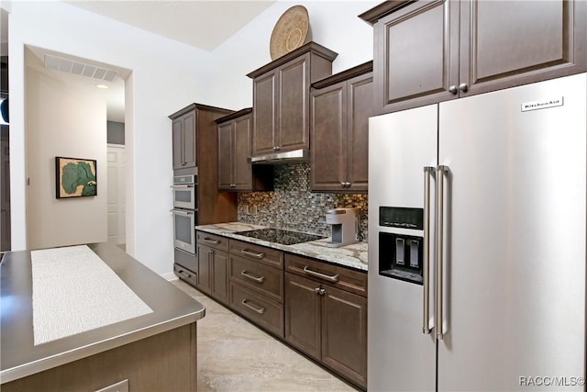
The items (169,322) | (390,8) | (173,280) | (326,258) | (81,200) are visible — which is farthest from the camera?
(81,200)

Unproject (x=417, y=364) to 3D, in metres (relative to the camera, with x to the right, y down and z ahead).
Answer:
(0.63, 0.85, 1.50)

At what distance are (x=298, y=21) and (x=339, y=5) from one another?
452mm

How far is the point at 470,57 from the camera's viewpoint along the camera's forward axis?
135 cm

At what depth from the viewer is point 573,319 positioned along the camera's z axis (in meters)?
1.08

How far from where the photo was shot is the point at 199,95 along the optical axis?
14.9ft

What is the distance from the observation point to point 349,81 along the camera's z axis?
7.04 feet

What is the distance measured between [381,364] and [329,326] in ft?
1.40

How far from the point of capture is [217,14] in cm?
366

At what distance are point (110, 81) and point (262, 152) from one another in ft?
10.1

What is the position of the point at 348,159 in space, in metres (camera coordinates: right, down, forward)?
(0.41, -0.27, 2.17)

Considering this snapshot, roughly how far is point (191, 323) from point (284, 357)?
5.00 ft

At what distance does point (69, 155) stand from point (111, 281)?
4.82 m

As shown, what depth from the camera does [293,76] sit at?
2617 millimetres

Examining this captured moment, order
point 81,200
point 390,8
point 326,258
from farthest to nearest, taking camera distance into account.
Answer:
point 81,200, point 326,258, point 390,8

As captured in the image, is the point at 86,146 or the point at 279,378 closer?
the point at 279,378

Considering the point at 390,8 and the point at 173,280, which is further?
the point at 173,280

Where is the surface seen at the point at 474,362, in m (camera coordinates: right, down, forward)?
(0.80, 0.73, 1.31)

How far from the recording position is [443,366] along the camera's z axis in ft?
4.62

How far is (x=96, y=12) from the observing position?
3602mm

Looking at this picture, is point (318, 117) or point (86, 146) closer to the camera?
point (318, 117)

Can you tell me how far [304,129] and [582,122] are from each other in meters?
1.75

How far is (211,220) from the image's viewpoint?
12.4 feet
